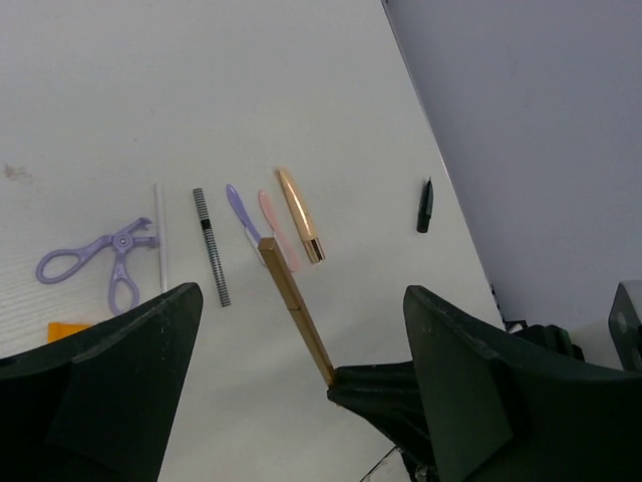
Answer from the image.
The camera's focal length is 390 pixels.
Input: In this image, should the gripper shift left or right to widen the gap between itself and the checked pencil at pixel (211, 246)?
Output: right
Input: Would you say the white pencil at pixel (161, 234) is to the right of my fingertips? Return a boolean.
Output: false
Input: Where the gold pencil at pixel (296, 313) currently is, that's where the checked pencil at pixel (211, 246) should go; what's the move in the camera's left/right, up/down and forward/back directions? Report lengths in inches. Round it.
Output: right: 4in / down: 1in / back: 9in
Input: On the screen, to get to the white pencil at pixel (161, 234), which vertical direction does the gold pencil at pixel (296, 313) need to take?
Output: up
